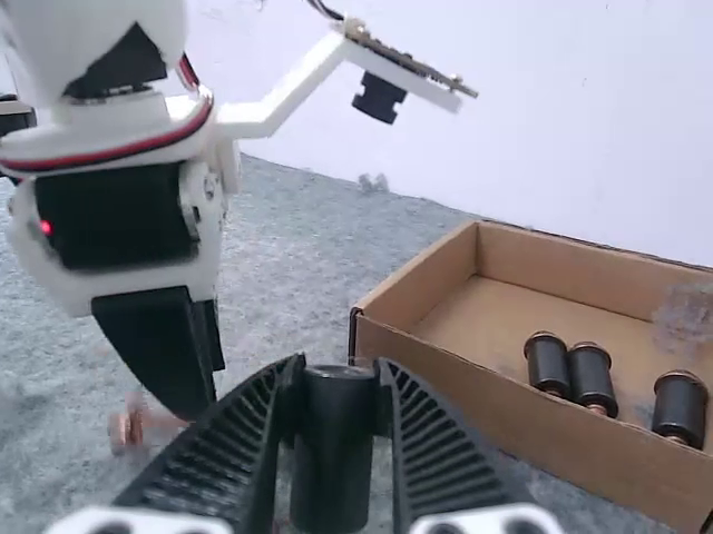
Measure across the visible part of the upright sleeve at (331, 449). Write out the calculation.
Physical size ≈ 2.0 cm
Opposite edges: (294, 446), (373, 453)
Size in pixels = √((373 - 294)² + (453 - 446)²) = 79 px
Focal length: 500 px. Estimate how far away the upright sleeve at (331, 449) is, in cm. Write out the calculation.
Depth = focal length × physical size / size in pixels = 500 × 2.0 / 79 = 12.7 cm
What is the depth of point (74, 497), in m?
0.191
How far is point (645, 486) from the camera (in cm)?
18.6
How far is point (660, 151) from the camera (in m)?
0.390
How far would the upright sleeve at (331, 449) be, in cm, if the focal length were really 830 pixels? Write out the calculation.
Depth = focal length × physical size / size in pixels = 830 × 2.0 / 79 = 21.0 cm
